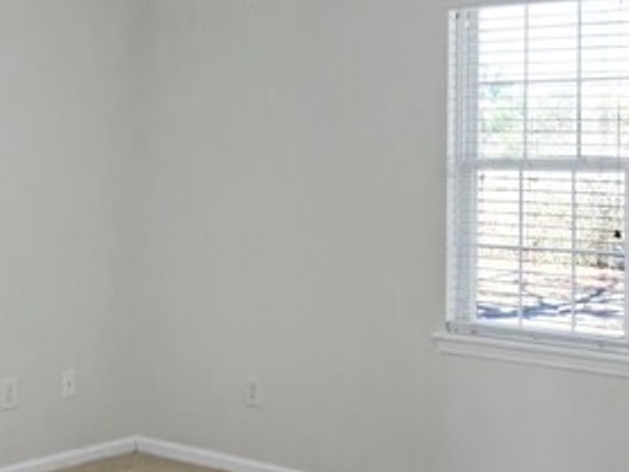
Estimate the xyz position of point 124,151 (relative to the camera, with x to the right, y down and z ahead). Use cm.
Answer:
(-88, -39, 519)

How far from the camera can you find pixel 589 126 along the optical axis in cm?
379

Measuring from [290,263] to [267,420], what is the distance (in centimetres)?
69

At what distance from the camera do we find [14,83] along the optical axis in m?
4.73

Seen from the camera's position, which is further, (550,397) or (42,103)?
(42,103)

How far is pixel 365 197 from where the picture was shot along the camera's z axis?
14.3ft

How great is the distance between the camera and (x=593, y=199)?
379 centimetres

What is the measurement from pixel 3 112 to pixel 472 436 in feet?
7.70

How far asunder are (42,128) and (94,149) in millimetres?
294

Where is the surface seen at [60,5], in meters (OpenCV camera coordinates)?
(-1.10, -1.00, 4.88)

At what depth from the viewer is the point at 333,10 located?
4.44 meters

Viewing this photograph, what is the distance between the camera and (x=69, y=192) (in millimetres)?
4971

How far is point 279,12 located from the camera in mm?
4635

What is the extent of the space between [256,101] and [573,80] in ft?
4.86

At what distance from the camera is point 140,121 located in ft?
17.1

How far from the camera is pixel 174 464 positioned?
4996mm

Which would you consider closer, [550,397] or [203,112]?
[550,397]

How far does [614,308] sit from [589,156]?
538 mm

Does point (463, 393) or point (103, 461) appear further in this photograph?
point (103, 461)

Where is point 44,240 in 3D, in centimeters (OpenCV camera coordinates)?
(-117, 2, 488)

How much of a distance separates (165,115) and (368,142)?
118 cm
